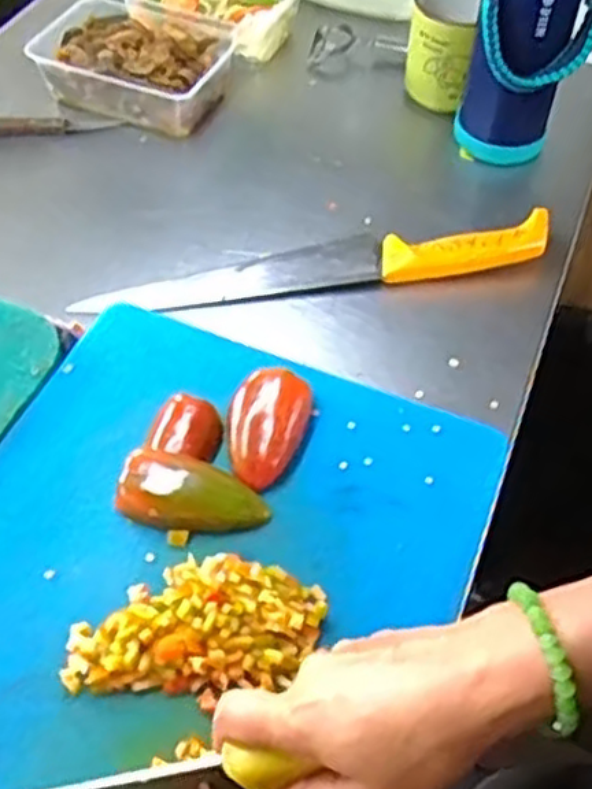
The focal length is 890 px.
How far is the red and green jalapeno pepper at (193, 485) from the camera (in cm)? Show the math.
Edge pixels: (117, 481), (271, 514)
Actual size ≈ 9.5 cm
Size in pixels = √((271 - 117)² + (514 - 481)²) = 157 px
Depth = focal length · actual size / size in pixels = 890 · 9.5 / 157 = 53.9 cm
